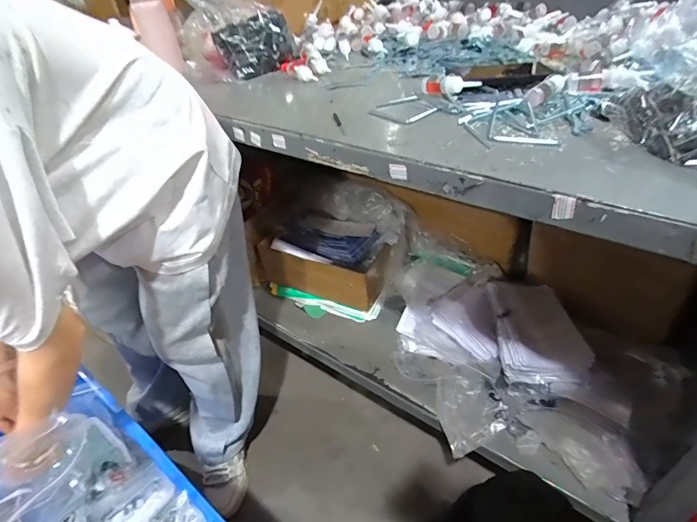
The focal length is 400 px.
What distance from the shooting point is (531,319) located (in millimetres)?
872

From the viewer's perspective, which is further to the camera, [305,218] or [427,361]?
[305,218]

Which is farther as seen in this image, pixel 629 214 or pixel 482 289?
pixel 482 289

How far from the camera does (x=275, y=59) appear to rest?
34.50 inches

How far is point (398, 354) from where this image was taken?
947 millimetres

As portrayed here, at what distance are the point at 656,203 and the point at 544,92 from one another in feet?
0.950

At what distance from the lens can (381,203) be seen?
42.93 inches

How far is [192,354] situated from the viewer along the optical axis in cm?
72.8

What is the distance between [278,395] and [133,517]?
1.406ft

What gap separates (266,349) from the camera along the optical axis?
3.946 feet

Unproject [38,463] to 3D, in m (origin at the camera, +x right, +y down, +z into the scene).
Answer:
(-0.446, 0.292, 0.573)

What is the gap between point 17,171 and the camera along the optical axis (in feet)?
1.301

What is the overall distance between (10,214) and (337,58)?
0.753 m

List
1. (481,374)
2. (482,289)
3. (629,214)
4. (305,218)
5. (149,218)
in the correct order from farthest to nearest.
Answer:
(305,218)
(482,289)
(481,374)
(149,218)
(629,214)

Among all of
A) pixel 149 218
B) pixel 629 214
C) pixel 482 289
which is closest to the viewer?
pixel 629 214

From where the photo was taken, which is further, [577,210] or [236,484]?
[236,484]

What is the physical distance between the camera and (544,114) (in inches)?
22.49

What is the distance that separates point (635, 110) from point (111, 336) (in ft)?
3.354

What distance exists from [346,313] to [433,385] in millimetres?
311

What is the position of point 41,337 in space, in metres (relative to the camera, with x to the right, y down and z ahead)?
(-0.348, 0.086, 0.451)

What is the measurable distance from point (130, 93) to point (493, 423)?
2.682 feet

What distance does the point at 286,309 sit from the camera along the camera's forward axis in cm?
109.9

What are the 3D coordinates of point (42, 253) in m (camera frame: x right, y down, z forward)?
(-0.325, -0.008, 0.422)
